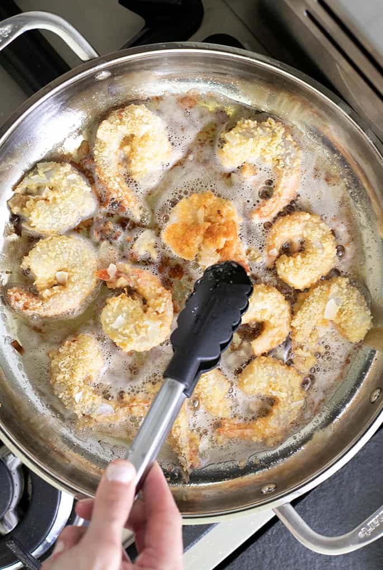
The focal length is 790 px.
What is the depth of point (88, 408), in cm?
61.7
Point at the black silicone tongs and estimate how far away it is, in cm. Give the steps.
Location: (193, 353)
Endpoints: (137, 488), (236, 263)
Span in pixels = sqrt((236 - 137)**2 + (488 - 263)**2) = 246 px
Physical span ~ 15.6 cm
Distance = focal length * physical span / span in pixels = 790 * 15.6 / 246 = 50.1 cm
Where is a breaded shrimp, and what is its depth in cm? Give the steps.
Location: (128, 153)
Endpoints: (117, 208), (139, 106)
Span in pixels = sqrt((139 - 117)**2 + (208 - 106)**2) = 104 px
Physical span ~ 8.1 cm
Distance = focal length * physical span / span in pixels = 790 * 8.1 / 104 = 61.5 cm
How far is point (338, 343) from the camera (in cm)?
62.9
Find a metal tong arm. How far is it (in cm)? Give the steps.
Location: (155, 428)
Endpoints: (136, 491), (176, 380)
Span in pixels = sqrt((176 - 136)**2 + (491 - 380)**2) = 118 px
Physical span ~ 7.1 cm
Distance = focal length * physical span / span in pixels = 790 * 7.1 / 118 = 47.5 cm
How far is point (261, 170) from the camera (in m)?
0.626
